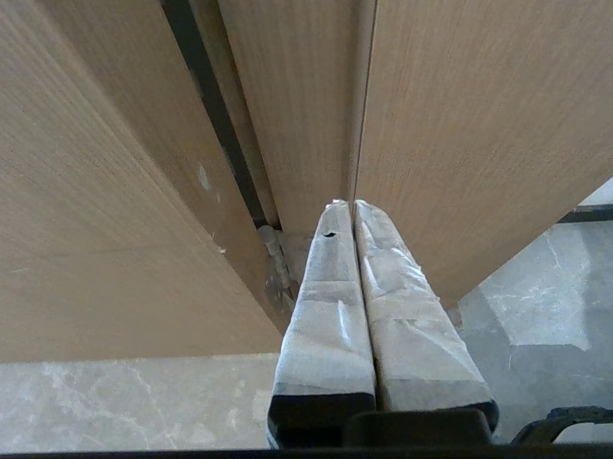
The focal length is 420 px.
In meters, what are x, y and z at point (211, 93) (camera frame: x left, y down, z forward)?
(0.049, -0.070, 0.214)

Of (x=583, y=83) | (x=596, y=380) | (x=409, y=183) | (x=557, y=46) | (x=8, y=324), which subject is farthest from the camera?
(x=596, y=380)

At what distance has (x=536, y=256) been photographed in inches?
28.14

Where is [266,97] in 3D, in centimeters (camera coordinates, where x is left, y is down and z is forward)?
(2.1, -6.9, 21.7)

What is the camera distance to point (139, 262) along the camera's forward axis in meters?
0.239

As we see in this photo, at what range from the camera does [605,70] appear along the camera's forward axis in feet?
0.602

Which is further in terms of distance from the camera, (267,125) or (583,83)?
(267,125)

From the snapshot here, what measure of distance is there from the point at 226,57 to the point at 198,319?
0.863 feet

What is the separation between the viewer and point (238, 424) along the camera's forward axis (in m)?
0.618

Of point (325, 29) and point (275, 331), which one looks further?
point (275, 331)

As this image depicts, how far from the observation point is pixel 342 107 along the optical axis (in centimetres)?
22.2

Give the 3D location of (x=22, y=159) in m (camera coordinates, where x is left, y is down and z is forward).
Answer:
(0.097, -0.024, 0.143)

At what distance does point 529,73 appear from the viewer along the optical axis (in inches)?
7.23

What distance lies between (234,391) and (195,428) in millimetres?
76

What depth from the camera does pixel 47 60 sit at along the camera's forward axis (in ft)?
0.341

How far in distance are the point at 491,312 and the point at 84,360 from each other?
65.2cm

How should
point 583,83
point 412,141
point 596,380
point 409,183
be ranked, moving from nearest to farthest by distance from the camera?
1. point 583,83
2. point 412,141
3. point 409,183
4. point 596,380

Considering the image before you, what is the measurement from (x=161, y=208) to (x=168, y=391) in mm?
551

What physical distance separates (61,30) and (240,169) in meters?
0.184

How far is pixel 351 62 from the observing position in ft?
0.626

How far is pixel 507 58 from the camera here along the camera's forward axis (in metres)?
0.176

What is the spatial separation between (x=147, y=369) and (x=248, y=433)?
189mm

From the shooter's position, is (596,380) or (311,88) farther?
(596,380)
